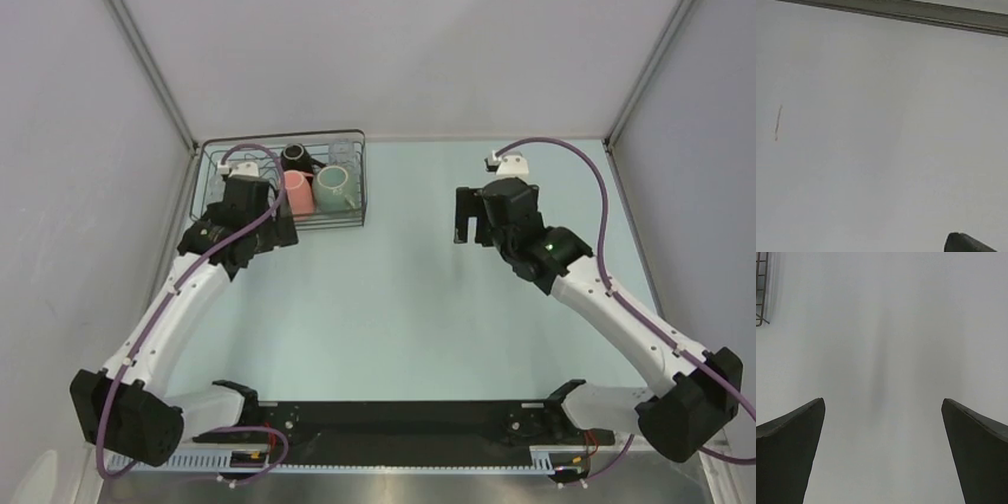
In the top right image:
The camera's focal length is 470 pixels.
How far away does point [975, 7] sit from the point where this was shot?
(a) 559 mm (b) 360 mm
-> b
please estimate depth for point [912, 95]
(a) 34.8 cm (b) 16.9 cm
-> a
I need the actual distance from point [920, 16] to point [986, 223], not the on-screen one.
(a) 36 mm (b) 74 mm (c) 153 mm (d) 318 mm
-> c
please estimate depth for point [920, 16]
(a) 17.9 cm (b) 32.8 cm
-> b
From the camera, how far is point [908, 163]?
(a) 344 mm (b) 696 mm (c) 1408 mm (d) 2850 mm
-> a
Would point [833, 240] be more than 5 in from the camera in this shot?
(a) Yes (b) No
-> a
